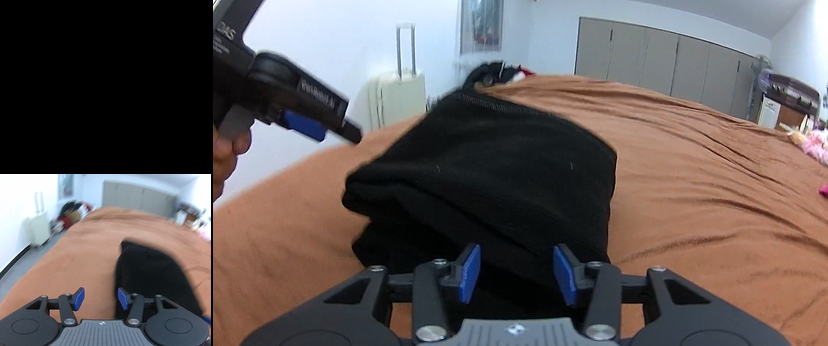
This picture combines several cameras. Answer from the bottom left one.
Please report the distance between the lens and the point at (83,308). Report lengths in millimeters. 271 millimeters.
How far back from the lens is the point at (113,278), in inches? 14.2 inches.
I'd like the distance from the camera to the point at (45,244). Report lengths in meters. 1.502 meters.
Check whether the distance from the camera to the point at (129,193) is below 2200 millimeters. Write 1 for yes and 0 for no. 0
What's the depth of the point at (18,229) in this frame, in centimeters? 103.5 centimeters.
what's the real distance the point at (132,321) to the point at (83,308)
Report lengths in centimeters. 24.1 centimeters.
